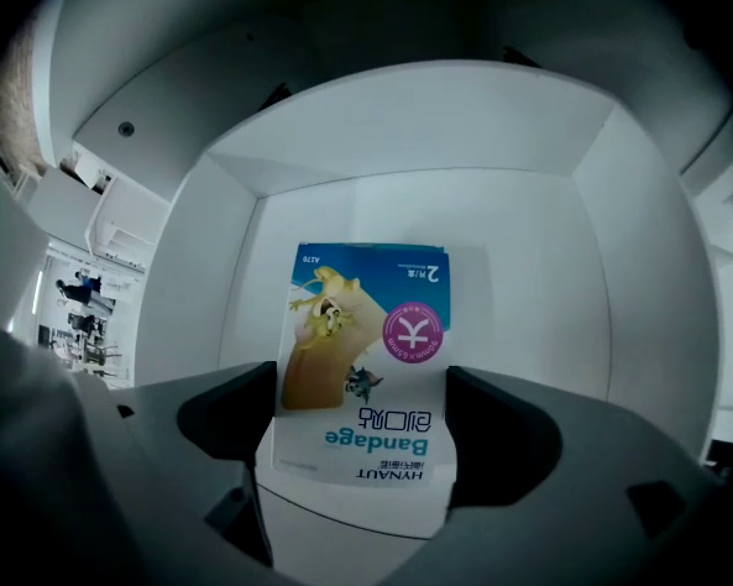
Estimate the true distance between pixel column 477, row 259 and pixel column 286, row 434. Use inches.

Pixel column 477, row 259 and pixel column 286, row 434 are 6.4 in apart.

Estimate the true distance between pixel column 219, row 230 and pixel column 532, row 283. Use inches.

Pixel column 219, row 230 and pixel column 532, row 283 are 10.0 in apart.

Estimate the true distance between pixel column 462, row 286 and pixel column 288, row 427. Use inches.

Pixel column 462, row 286 and pixel column 288, row 427 are 5.4 in apart.

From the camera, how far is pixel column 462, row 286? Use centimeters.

The z-distance from the camera to pixel column 462, row 286 is 11.1 cm.

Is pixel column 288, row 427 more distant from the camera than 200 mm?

no

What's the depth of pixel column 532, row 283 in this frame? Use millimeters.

The distance between the lens and pixel column 532, row 283 is 99 mm.

